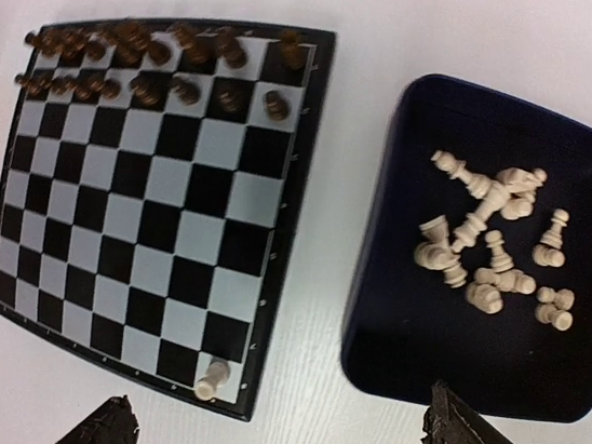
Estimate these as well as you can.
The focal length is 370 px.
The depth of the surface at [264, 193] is 23.9 cm.
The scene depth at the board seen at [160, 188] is 24.7 cm.
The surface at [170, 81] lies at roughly 24.5 cm from the camera.
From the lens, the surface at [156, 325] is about 24.8 cm away.
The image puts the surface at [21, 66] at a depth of 28.3 cm.
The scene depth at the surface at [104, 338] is 25.4 cm.
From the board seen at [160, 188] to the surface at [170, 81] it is 7.9 cm.
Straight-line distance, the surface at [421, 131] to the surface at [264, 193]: 11.5 cm.
